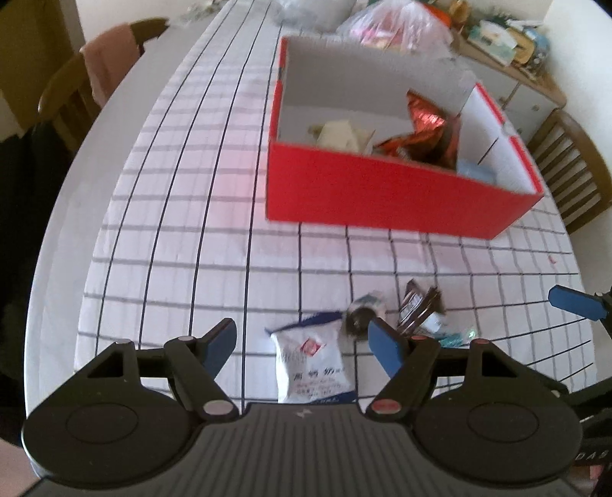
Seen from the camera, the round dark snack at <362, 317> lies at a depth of 234 millimeters.
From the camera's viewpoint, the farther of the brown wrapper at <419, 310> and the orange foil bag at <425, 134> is the orange foil bag.
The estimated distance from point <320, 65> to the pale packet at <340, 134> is 145 millimeters.
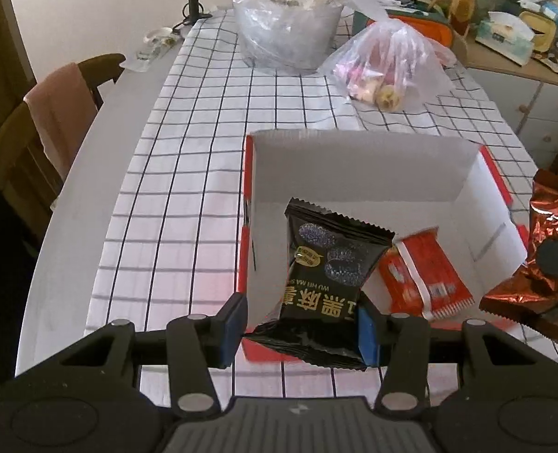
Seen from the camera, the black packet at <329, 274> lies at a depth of 136 millimeters.
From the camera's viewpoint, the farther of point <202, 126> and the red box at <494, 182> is point <202, 126>.
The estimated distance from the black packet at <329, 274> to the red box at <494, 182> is 294 millimeters.
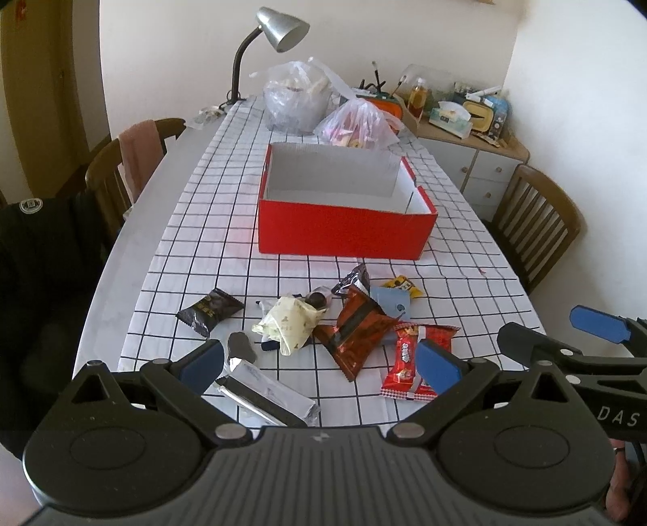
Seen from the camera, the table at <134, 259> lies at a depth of 438 millimeters.
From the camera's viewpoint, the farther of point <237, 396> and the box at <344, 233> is the box at <344, 233>.
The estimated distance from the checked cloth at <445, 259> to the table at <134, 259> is 551 millimeters.
